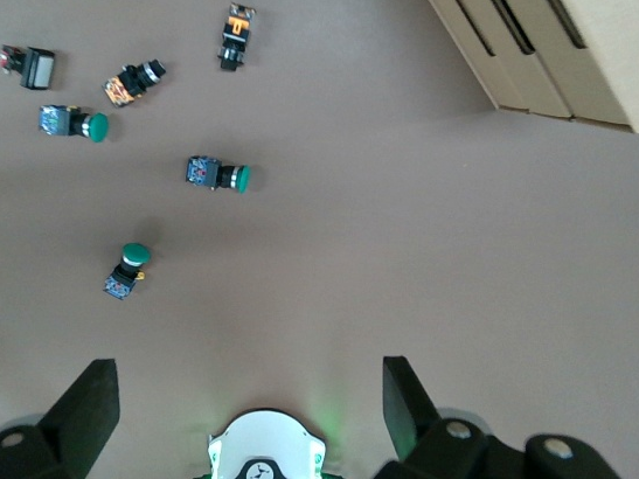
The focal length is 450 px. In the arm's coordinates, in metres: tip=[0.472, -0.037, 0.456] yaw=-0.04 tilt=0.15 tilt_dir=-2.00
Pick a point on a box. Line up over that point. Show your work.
Box: at (541, 0)
Going straight down, the gripper lands at: (288, 157)
Error right in the picture: about 0.201 m
Error up in the picture: about 0.158 m
Picture right, in the arm's axes = (cos(yaw), sin(yaw)) = (cos(-0.04), sin(-0.04)) = (0.999, -0.040)
Picture up, in the arm's axes = (-sin(yaw), cos(yaw)) = (0.040, 0.999)
Move = error right * picture right + error up * picture up = 0.201 * (0.999, -0.040) + 0.158 * (0.040, 0.999) = (0.207, 0.150) m
New position = tip + move = (0.472, -0.037) + (0.207, 0.150) = (0.679, 0.113) m
Length of the move = sqrt(0.207^2 + 0.150^2) = 0.256 m
Lined up before moving (within 0.02 m)? 0.256 >= 0.02, so no
